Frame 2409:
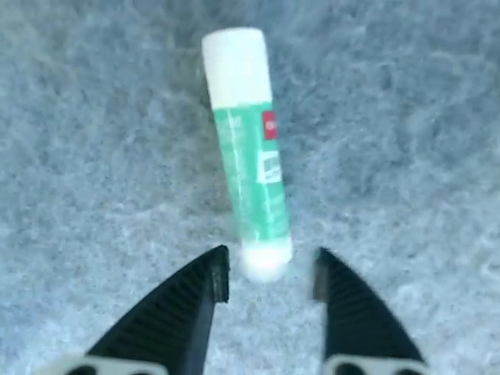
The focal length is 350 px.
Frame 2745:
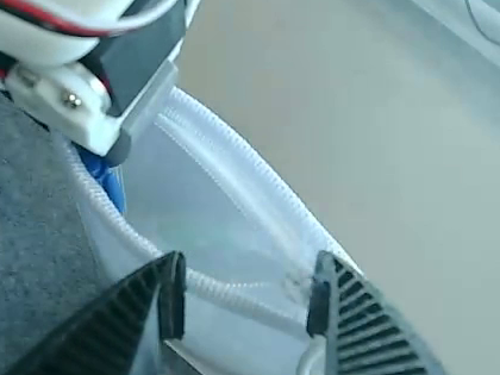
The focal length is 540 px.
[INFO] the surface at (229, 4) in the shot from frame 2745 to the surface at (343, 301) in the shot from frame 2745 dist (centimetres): 52.4
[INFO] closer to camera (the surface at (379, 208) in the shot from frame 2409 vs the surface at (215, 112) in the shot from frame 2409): surface at (215, 112) in the shot from frame 2409
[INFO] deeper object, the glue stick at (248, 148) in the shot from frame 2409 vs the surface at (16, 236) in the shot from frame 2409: surface at (16, 236) in the shot from frame 2409
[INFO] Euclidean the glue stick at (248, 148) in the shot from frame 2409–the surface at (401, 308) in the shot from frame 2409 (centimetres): 11.0
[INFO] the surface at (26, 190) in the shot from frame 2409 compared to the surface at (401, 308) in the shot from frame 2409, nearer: surface at (26, 190) in the shot from frame 2409
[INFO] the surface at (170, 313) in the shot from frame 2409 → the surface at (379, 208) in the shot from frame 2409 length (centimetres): 9.1
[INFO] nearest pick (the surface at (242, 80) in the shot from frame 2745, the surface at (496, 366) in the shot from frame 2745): surface at (496, 366) in the shot from frame 2745
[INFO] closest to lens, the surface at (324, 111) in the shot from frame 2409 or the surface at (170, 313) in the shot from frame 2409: surface at (170, 313) in the shot from frame 2409
